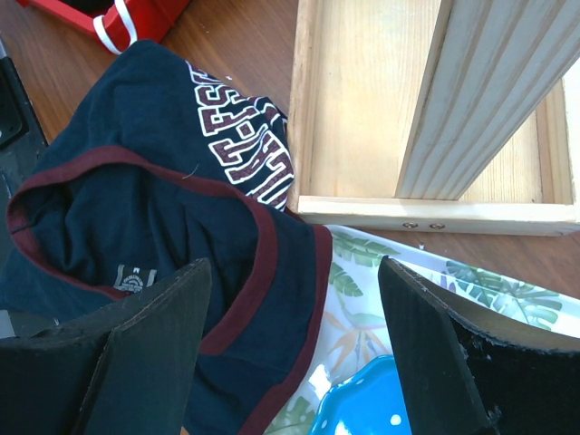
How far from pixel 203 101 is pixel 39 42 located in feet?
1.081

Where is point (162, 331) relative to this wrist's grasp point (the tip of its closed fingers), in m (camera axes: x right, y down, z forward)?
(-0.035, 0.011, -0.053)

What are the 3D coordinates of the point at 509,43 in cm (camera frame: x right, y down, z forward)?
(6.8, -5.8, 11.3)

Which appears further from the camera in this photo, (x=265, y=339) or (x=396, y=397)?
(x=396, y=397)

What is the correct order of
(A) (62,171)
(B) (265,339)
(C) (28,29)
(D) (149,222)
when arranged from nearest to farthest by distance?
(B) (265,339)
(D) (149,222)
(A) (62,171)
(C) (28,29)

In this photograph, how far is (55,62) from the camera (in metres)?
0.459

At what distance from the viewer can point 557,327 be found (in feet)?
0.921

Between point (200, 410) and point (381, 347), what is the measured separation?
0.153 meters

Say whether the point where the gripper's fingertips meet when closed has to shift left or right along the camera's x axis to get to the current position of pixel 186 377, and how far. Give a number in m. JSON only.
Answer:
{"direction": "left", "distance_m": 0.035}

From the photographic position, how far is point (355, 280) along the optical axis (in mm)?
321

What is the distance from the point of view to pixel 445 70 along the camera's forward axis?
0.129 m

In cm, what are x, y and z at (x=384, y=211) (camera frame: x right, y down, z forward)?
(6.9, -0.9, 28.0)

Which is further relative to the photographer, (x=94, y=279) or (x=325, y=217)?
(x=94, y=279)

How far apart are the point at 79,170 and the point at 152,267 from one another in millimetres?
114

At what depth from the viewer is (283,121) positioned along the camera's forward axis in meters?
0.315

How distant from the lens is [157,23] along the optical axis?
0.403 m

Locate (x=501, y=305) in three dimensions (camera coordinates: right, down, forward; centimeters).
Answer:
(16.9, 6.9, 29.3)

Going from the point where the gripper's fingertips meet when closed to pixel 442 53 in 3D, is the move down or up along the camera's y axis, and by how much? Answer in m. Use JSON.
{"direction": "up", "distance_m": 0.076}

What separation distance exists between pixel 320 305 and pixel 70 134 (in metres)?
0.285

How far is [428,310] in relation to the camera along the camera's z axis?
0.304ft

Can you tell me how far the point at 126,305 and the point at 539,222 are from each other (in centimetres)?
28.2

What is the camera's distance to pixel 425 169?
0.219 meters

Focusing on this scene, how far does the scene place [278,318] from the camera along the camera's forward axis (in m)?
0.241

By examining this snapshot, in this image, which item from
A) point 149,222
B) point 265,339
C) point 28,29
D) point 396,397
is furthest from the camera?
point 28,29

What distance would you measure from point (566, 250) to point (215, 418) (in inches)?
12.37

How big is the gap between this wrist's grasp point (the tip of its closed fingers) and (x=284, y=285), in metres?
0.094

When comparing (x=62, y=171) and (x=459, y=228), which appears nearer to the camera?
(x=459, y=228)
